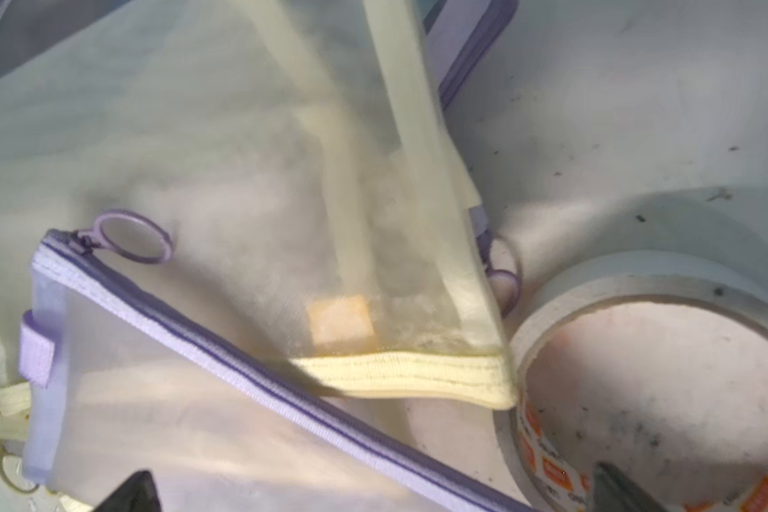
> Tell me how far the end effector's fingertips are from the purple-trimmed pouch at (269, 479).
3.4 inches.
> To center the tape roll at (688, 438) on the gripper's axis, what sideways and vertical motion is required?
4.1 inches right; 1.4 inches down.
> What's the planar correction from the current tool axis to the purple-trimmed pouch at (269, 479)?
1.4 inches left; 2.5 inches down.
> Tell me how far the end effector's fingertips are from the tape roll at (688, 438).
4.6 inches.
